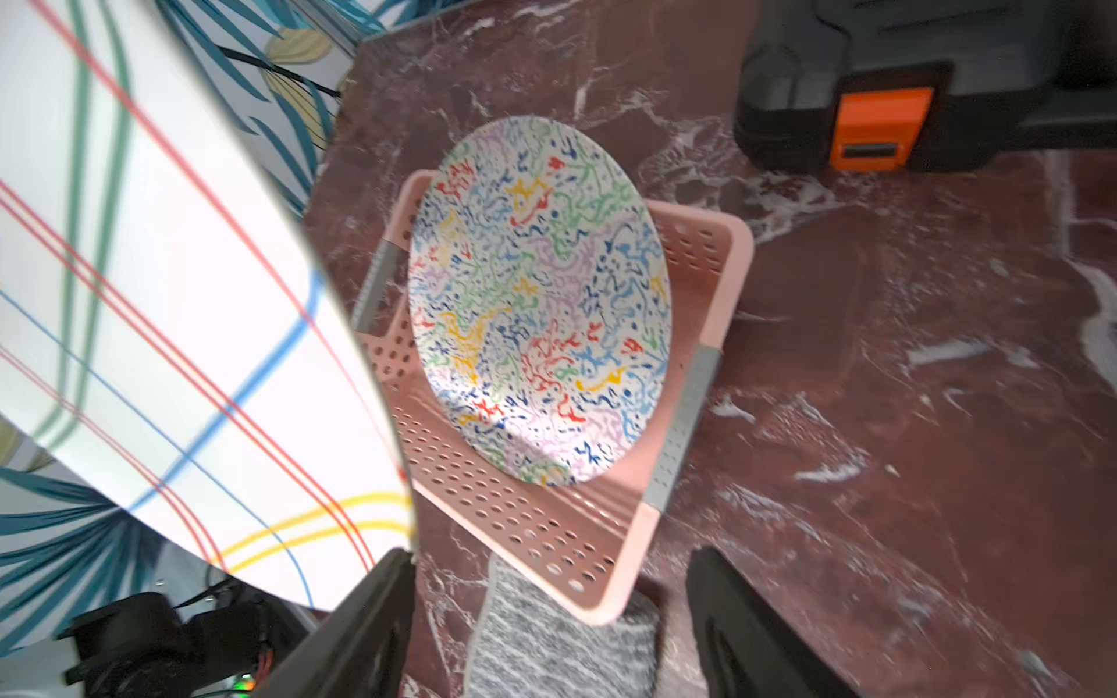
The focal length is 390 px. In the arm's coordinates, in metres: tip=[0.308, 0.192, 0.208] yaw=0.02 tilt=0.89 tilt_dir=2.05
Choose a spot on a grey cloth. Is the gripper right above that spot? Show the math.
Grey cloth: at (537, 652)
Going straight down, the gripper lands at: (693, 509)
Gap right in the image ≈ -0.113 m
Gap up in the image ≈ -0.091 m
Image right, in the arm's axes = (cos(yaw), sin(yaw)) = (cos(0.02), sin(0.02)) = (1.000, 0.020)
Image up, in the arm's axes = (-sin(yaw), cos(yaw)) = (-0.020, 1.000)
Move = gap right × image right + gap up × image up = -0.113 × (1.000, 0.020) + (-0.091) × (-0.020, 1.000) = (-0.111, -0.093) m
Goal = tip + move = (0.308, 0.192) + (-0.111, -0.093) = (0.197, 0.099) m
Distance to move = √((-0.111)² + (-0.093)²) = 0.145 m
Lined up (within 0.02 m)? 0.145 ≥ 0.02, so no
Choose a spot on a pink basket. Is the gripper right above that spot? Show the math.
Pink basket: at (572, 536)
Going straight down, the gripper lands at: (693, 509)
Gap right in the image ≈ -0.082 m
Gap up in the image ≈ -0.018 m
Image right, in the arm's axes = (cos(yaw), sin(yaw)) = (cos(0.02), sin(0.02)) = (1.000, 0.020)
Image up, in the arm's axes = (-sin(yaw), cos(yaw)) = (-0.020, 1.000)
Move = gap right × image right + gap up × image up = -0.082 × (1.000, 0.020) + (-0.018) × (-0.020, 1.000) = (-0.082, -0.020) m
Goal = tip + move = (0.308, 0.192) + (-0.082, -0.020) = (0.226, 0.172) m
Distance to move = √((-0.082)² + (-0.020)²) = 0.084 m
Lined up (within 0.02 m)? 0.084 ≥ 0.02, so no
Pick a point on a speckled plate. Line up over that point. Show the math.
Speckled plate: at (537, 267)
Going straight down, the gripper lands at: (693, 509)
Gap right in the image ≈ -0.082 m
Gap up in the image ≈ 0.155 m
Image right, in the arm's axes = (cos(yaw), sin(yaw)) = (cos(0.02), sin(0.02)) = (1.000, 0.020)
Image up, in the arm's axes = (-sin(yaw), cos(yaw)) = (-0.020, 1.000)
Move = gap right × image right + gap up × image up = -0.082 × (1.000, 0.020) + 0.155 × (-0.020, 1.000) = (-0.085, 0.153) m
Goal = tip + move = (0.308, 0.192) + (-0.085, 0.153) = (0.223, 0.345) m
Distance to move = √((-0.085)² + 0.153²) = 0.175 m
Lined up already (within 0.02 m)? 0.175 ≥ 0.02, so no
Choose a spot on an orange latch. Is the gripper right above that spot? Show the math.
Orange latch: at (878, 124)
Going straight down, the gripper lands at: (693, 509)
Gap right in the image ≈ 0.122 m
Gap up in the image ≈ 0.184 m
Image right, in the arm's axes = (cos(yaw), sin(yaw)) = (cos(0.02), sin(0.02)) = (1.000, 0.020)
Image up, in the arm's axes = (-sin(yaw), cos(yaw)) = (-0.020, 1.000)
Move = gap right × image right + gap up × image up = 0.122 × (1.000, 0.020) + 0.184 × (-0.020, 1.000) = (0.118, 0.186) m
Goal = tip + move = (0.308, 0.192) + (0.118, 0.186) = (0.426, 0.378) m
Distance to move = √(0.118² + 0.186²) = 0.220 m
Lined up (within 0.02 m)? 0.220 ≥ 0.02, so no
